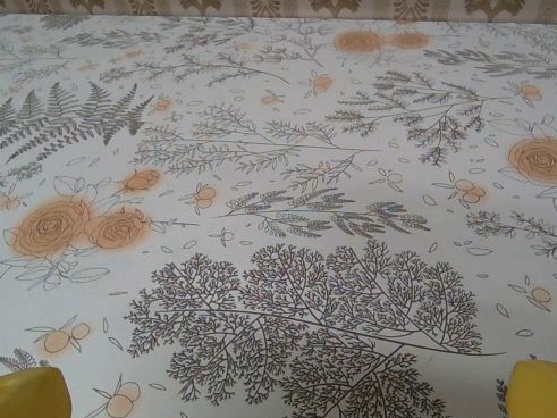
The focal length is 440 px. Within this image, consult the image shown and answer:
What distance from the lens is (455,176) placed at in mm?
245

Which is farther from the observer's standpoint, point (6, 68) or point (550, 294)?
point (6, 68)

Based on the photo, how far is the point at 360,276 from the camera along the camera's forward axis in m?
0.206

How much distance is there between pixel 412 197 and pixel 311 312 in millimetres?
88

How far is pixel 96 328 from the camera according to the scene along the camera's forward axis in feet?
0.663

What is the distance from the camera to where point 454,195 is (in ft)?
0.771

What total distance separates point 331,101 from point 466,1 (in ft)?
0.617

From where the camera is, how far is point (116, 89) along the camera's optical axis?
35.1 cm

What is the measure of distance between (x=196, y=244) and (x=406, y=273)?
0.347ft

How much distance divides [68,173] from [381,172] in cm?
19.6

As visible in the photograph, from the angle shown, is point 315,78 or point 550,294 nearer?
point 550,294

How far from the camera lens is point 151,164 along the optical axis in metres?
0.281

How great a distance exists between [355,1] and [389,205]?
0.265 m

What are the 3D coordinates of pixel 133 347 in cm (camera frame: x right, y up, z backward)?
(-6.4, -6.1, -19.4)

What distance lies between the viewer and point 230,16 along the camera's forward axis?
16.87 inches

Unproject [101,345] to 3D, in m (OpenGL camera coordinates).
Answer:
(-0.079, -0.061, -0.196)

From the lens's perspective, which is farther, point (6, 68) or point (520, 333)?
point (6, 68)

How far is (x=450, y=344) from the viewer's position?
0.586 feet

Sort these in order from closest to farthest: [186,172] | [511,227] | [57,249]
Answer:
[511,227] < [57,249] < [186,172]

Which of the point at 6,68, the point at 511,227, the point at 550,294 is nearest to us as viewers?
the point at 550,294

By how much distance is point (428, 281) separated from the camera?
0.201m

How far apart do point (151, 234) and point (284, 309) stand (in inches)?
3.45

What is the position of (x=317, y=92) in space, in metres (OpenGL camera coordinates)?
(0.027, 0.083, -0.317)
